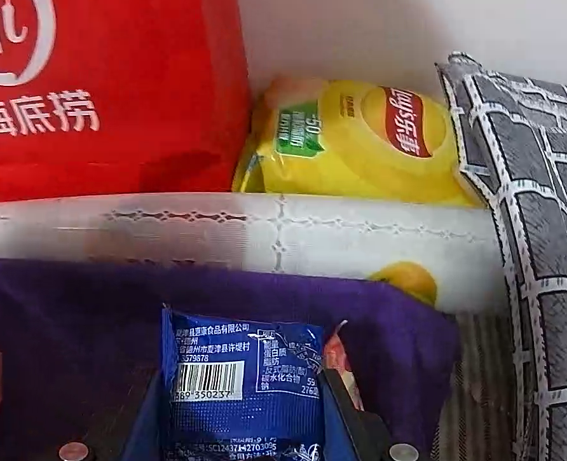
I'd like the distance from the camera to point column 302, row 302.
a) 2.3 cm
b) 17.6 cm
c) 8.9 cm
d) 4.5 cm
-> b
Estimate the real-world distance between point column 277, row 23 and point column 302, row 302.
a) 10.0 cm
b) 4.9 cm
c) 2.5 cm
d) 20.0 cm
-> d
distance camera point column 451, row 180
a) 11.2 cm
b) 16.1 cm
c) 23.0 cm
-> c
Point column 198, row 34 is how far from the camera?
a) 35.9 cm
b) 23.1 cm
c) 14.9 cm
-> c
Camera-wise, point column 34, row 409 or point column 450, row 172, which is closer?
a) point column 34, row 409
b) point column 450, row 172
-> a
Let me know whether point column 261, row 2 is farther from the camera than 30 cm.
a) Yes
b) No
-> b
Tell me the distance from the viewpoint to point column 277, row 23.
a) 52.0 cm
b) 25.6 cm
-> b
